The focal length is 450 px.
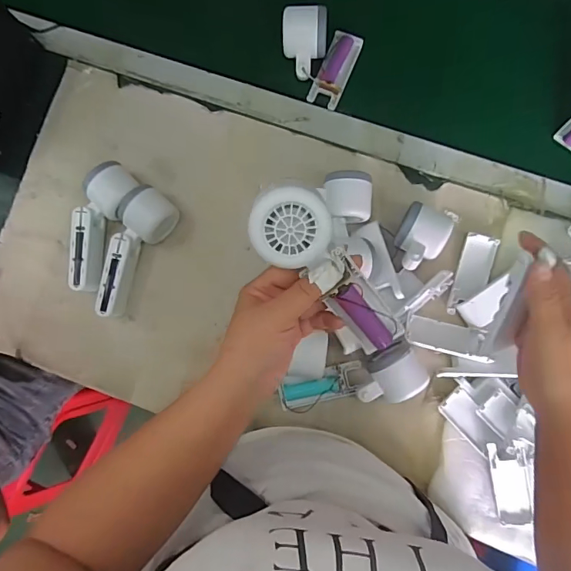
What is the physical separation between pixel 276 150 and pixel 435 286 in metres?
0.267

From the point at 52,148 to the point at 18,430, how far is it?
1.508 feet

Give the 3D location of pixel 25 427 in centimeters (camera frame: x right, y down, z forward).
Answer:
(-43.0, 23.5, 75.0)

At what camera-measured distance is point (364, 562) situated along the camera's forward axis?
0.732 feet

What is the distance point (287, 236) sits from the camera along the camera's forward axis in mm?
312

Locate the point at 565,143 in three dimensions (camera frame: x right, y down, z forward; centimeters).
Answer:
(35.0, -17.7, 57.1)

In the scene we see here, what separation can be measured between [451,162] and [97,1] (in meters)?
0.940

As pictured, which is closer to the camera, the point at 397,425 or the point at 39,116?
the point at 397,425

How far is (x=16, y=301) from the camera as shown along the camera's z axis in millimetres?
597

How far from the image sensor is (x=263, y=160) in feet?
1.973

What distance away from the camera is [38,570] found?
28.8 centimetres

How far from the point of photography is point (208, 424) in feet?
1.044

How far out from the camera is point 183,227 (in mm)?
599

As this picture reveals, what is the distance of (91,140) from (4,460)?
0.536m

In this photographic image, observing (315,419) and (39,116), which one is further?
(39,116)

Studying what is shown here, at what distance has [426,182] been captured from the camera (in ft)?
1.916

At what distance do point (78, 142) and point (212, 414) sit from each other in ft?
1.499

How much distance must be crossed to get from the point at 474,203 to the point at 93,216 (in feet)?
1.563

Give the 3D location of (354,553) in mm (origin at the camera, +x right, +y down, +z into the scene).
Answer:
(35, 134, 227)

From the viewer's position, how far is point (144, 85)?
604 millimetres
